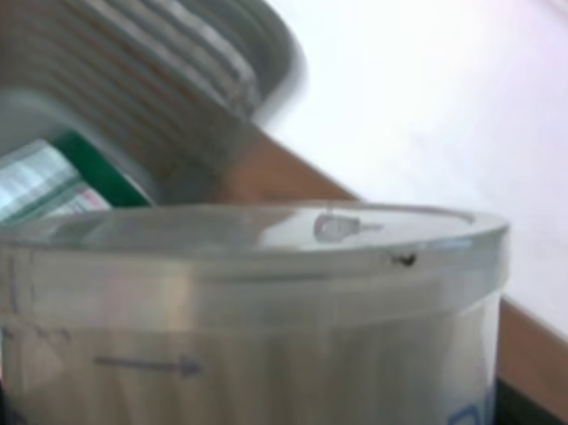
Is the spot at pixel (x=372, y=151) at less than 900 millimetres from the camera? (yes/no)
yes
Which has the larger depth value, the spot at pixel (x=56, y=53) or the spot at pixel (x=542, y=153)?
the spot at pixel (x=542, y=153)
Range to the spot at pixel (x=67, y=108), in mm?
500 millimetres
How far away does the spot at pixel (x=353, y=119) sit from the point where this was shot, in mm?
613 millimetres
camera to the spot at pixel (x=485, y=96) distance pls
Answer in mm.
532 millimetres
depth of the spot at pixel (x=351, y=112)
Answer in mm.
608 millimetres
